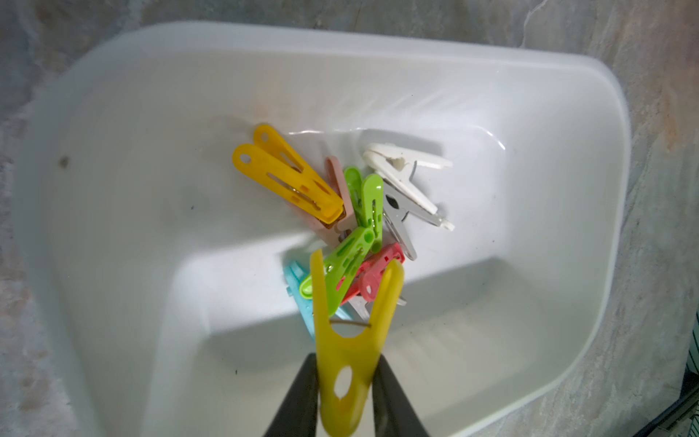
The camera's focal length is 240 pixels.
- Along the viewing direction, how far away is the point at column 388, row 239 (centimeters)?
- Around 15.8 cm
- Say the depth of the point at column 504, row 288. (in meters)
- Around 0.200 m
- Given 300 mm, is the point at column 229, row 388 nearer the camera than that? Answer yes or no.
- Yes
